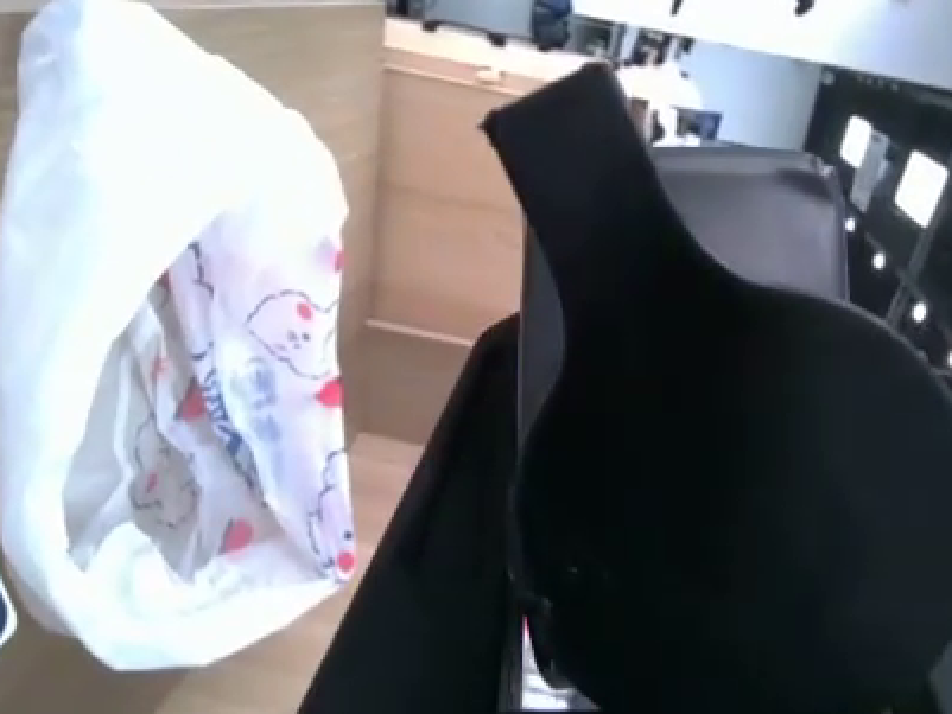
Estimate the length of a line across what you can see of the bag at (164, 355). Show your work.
Real span ≈ 31.4 cm
Endpoints: (156, 13), (173, 665)
Span in the image = √((173 - 156)² + (665 - 13)²) = 652 px
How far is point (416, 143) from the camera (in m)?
0.797
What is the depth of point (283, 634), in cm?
62.7
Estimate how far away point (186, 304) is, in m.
0.455
